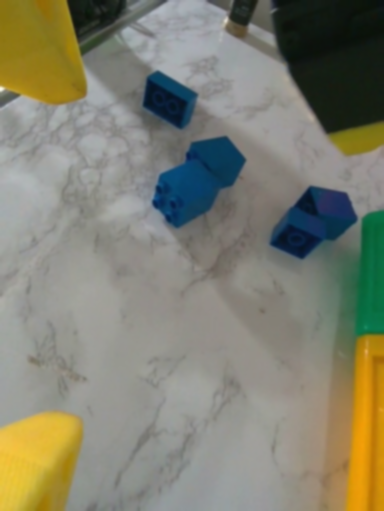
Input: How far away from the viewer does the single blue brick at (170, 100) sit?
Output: Approximately 11.7 inches.
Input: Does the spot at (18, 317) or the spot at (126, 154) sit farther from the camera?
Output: Farther: the spot at (126, 154)
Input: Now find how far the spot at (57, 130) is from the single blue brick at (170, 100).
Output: Estimated: 4.2 inches.
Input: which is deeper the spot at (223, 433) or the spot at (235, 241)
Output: The spot at (235, 241) sits farther back.
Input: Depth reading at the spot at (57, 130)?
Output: Roughly 10.6 inches.
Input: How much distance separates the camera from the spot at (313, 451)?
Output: The camera is 7.3 inches from the spot at (313, 451).
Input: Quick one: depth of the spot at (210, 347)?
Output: The depth is 8.0 inches.
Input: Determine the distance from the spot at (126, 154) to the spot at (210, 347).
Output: I get 7.1 inches.
